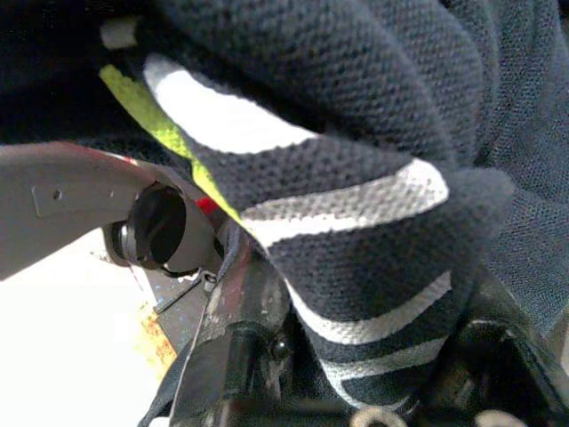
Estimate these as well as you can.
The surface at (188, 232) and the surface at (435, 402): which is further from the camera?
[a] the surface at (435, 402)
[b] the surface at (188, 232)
b
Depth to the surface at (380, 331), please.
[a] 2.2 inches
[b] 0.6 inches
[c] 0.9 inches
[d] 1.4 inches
a
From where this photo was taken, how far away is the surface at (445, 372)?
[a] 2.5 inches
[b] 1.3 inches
a
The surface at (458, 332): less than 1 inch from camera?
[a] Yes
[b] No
b
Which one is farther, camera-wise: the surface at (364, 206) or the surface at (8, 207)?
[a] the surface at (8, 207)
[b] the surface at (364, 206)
a
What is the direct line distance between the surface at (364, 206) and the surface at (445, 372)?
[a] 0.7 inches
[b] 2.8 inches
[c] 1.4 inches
c
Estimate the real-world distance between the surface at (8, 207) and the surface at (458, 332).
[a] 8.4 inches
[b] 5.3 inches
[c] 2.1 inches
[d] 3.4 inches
a
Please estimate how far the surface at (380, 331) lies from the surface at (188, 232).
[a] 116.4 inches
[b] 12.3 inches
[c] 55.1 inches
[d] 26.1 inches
b
